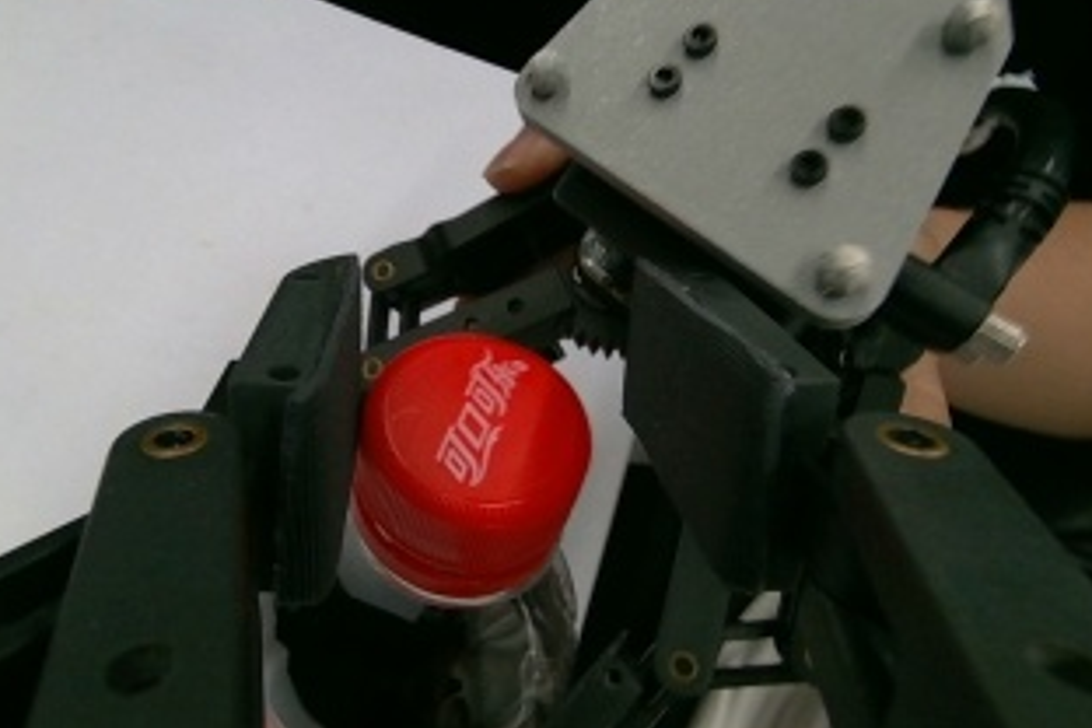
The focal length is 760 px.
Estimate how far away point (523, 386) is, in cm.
10.2
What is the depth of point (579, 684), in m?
0.141
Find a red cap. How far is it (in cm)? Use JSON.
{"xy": [467, 463], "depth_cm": 9.5}
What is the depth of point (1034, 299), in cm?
25.5
